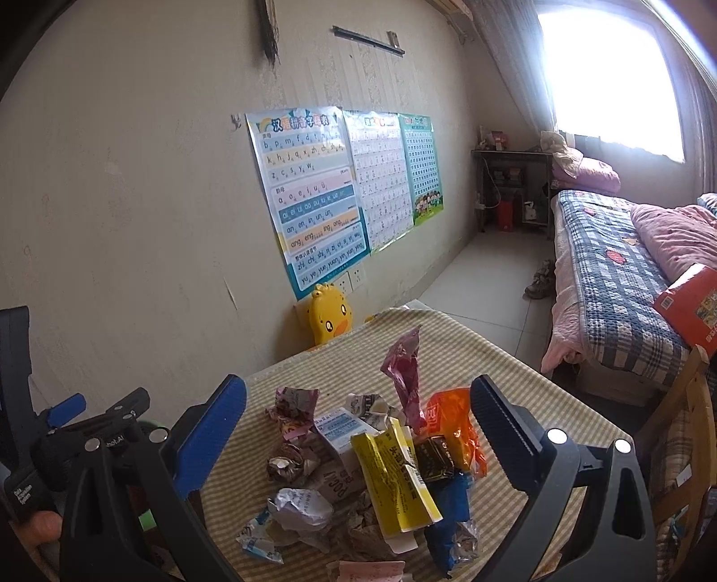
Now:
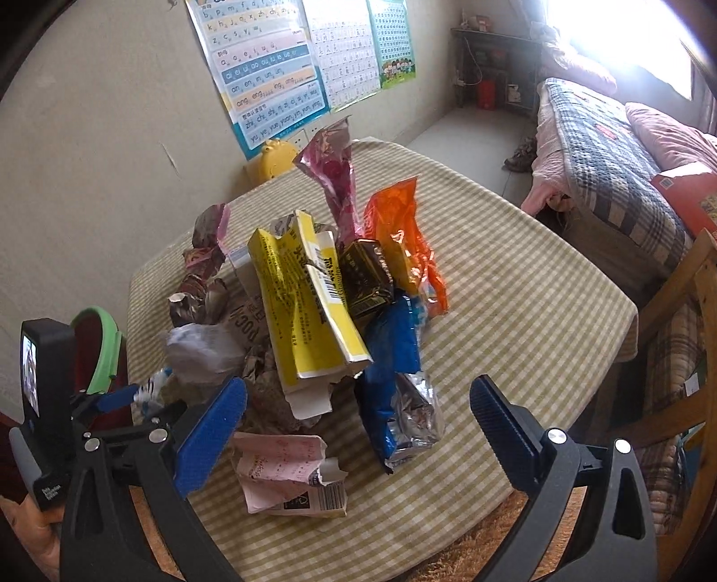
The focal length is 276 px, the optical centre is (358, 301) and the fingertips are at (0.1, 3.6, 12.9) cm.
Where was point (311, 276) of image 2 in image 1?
[408, 471]
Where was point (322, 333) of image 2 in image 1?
[413, 505]
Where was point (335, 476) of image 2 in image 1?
out of view
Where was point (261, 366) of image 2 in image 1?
[364, 522]
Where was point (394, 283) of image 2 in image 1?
[454, 466]
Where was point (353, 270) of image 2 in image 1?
[425, 455]
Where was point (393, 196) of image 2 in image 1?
[453, 399]
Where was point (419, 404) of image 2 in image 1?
[467, 537]
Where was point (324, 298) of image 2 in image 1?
[417, 485]
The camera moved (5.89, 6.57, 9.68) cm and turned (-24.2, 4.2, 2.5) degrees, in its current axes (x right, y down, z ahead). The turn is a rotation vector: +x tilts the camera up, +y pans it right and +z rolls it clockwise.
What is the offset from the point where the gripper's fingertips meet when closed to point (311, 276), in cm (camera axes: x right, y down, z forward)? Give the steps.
In image 1: (408, 471)
Lens distortion: too large to triangulate
Depth ≈ 15.5 cm
Right of the camera = (x - centre x) * depth / focal length = (311 - 358) * 15.5 / 276 = -2.6 cm
Down from the camera = (y - centre y) * depth / focal length = (276 - 301) * 15.5 / 276 = -1.4 cm
From the fingertips = (right, down, depth) - fingertips = (-2.6, -1.4, 15.5) - (0.1, 3.6, 12.9) = (-2.7, -5.0, 2.6) cm
Would the fingertips close on that exact spot? no
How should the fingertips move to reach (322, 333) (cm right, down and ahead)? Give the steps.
In image 1: (413, 505)
Lens distortion: too large to triangulate
Depth ≈ 15.1 cm
Right of the camera = (x - centre x) * depth / focal length = (322 - 358) * 15.1 / 276 = -2.0 cm
Down from the camera = (y - centre y) * depth / focal length = (333 - 301) * 15.1 / 276 = 1.8 cm
From the fingertips = (right, down, depth) - fingertips = (-2.0, 1.8, 15.1) - (0.1, 3.6, 12.9) = (-2.1, -1.8, 2.2) cm
Would the fingertips close on that exact spot? no
